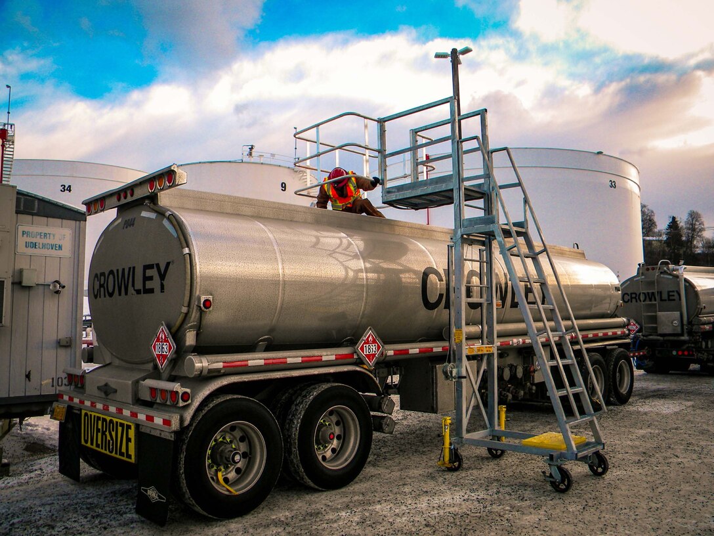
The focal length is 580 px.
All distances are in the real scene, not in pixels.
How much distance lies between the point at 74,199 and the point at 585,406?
2897cm

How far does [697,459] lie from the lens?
6.90m

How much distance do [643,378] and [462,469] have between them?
11288 mm

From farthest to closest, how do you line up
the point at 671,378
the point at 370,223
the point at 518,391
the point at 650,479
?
1. the point at 671,378
2. the point at 518,391
3. the point at 370,223
4. the point at 650,479

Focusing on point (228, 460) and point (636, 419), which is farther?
point (636, 419)

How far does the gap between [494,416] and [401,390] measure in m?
1.24

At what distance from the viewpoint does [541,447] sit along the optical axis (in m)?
6.07

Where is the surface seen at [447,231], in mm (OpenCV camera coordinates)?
(1351, -542, 8656)

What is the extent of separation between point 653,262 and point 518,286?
230ft

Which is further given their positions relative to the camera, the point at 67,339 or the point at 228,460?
the point at 67,339

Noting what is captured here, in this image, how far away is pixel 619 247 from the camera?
116 feet

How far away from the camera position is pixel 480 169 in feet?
102

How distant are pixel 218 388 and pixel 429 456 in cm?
326

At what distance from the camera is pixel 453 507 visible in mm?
5270

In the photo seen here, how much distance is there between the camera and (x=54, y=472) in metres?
6.47

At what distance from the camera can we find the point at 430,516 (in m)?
5.04

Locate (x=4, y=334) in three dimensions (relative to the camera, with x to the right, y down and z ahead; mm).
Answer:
(-4243, 795, 7016)

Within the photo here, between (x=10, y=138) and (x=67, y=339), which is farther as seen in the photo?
(x=10, y=138)

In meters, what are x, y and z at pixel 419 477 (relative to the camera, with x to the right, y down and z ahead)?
(0.67, 2.26, 6.28)

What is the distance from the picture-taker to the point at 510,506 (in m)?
5.29

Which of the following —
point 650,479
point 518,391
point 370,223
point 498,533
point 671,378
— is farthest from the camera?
point 671,378

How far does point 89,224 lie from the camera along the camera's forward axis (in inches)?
1134

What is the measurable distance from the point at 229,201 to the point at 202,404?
6.96 feet
